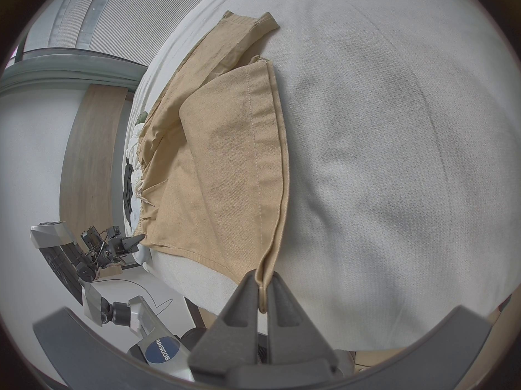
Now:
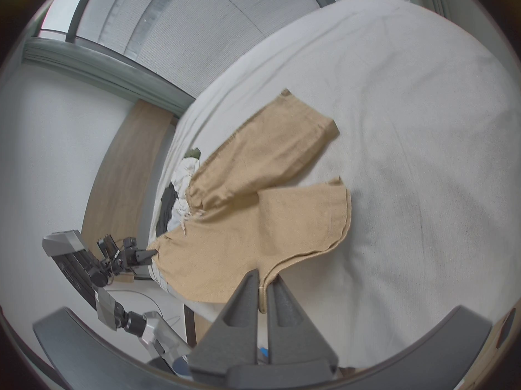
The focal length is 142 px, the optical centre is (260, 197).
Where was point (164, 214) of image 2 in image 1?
[126, 192]
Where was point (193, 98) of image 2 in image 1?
[146, 67]
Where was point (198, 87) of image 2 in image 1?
[151, 53]
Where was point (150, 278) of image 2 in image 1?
[137, 264]
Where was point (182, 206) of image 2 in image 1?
[137, 177]
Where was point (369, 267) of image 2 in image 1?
[351, 200]
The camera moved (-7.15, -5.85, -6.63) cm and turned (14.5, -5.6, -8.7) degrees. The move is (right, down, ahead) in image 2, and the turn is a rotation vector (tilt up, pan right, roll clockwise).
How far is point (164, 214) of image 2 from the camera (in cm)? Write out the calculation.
Same point in image 1: (126, 192)
Lens distortion: too large to triangulate
Depth ≈ 58.6 cm
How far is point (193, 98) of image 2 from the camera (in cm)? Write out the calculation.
Same point in image 1: (146, 67)
Lens distortion: too large to triangulate
Depth ≈ 110.1 cm
